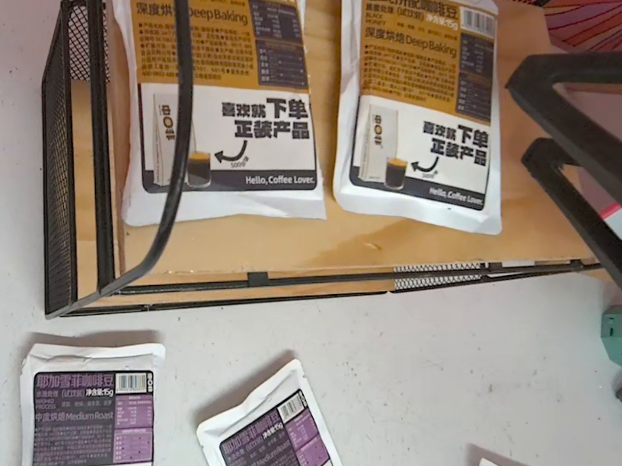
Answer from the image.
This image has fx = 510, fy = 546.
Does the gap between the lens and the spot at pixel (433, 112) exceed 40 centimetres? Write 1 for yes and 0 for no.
0
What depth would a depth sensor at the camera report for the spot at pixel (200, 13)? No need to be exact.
20 centimetres
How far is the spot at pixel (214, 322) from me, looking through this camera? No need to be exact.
38 centimetres
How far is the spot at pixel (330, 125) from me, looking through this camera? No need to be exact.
25 centimetres
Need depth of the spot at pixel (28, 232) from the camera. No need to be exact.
31 centimetres
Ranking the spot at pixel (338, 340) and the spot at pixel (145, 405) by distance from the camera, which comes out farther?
the spot at pixel (338, 340)
